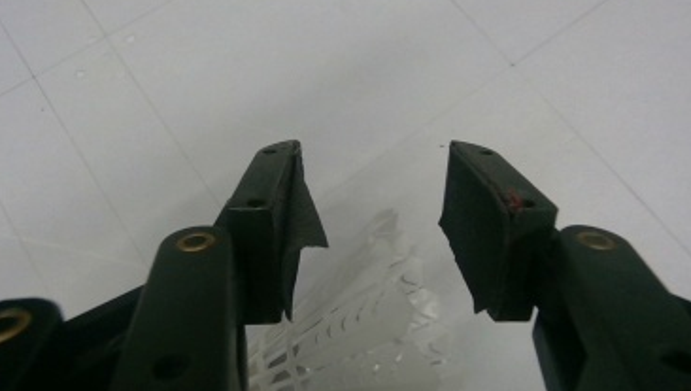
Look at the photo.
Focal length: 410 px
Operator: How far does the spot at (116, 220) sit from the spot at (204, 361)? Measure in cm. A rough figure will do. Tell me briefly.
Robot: About 11 cm apart.
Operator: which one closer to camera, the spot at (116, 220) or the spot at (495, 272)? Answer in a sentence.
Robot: I'd say the spot at (495, 272).
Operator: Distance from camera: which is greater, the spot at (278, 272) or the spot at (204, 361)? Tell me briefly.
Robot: Probably the spot at (278, 272).
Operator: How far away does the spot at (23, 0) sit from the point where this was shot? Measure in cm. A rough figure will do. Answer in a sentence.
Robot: The camera is 16 cm from the spot at (23, 0).
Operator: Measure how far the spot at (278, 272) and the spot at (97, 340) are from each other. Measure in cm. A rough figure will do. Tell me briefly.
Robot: Just about 3 cm.
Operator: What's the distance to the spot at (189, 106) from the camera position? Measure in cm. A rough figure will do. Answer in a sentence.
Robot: That's 15 cm.
